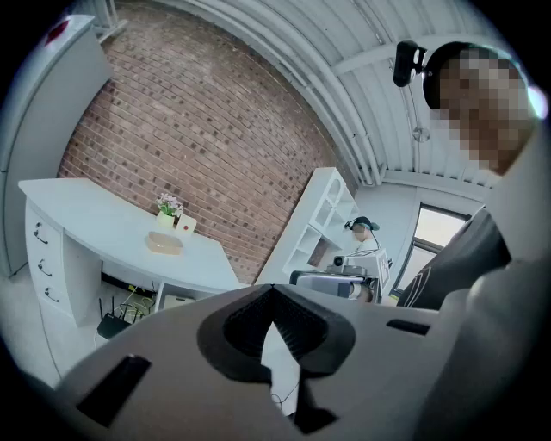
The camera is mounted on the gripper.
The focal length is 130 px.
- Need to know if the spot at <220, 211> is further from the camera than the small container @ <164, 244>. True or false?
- true
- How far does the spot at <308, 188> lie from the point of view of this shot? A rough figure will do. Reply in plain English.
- The camera depth at the spot at <308, 188> is 137cm.
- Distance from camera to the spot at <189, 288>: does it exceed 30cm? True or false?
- true
